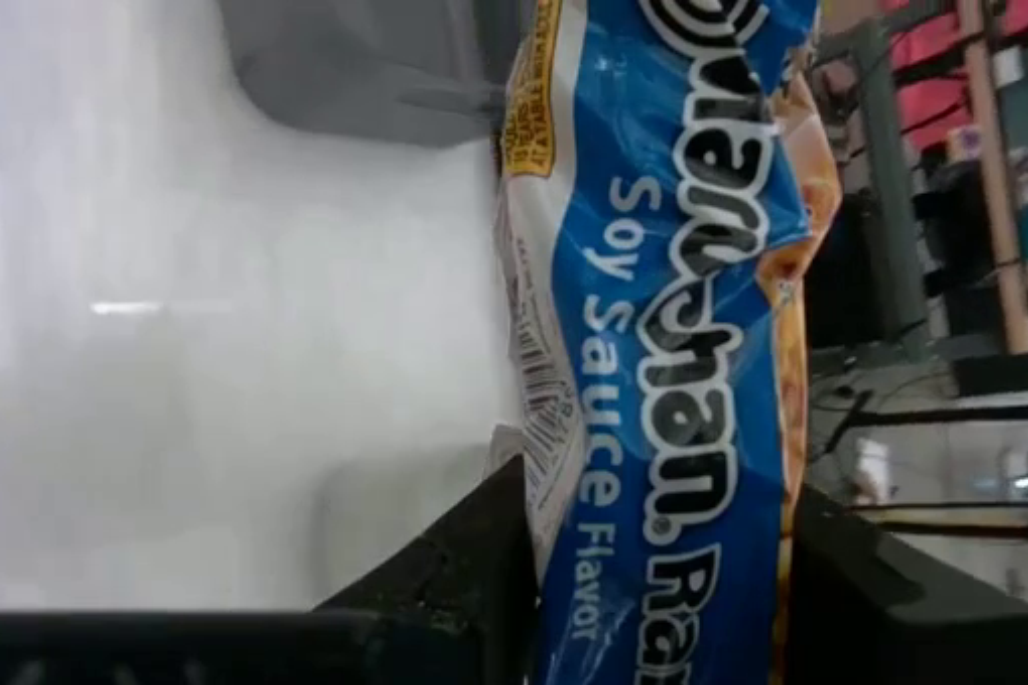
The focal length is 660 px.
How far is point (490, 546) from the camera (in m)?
0.07
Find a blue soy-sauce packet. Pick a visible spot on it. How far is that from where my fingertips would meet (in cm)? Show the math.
Where the fingertips would meet: pixel (621, 476), depth ≈ 10.9 cm
Blue soy-sauce packet: pixel (686, 403), depth ≈ 6.7 cm
Ahead = object depth - fingertip depth = 6.7 - 10.9 = -4.2 cm
Right of the fingertips ≈ 0.3 cm
Down from the fingertips ≈ -1.5 cm
Total distance = sqrt(ahead^2 + right^2 + down^2) = sqrt((-4.2)^2 + 0.3^2 + (-1.5)^2) = 4.5 cm
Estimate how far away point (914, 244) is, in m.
1.95
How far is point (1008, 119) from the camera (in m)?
1.98
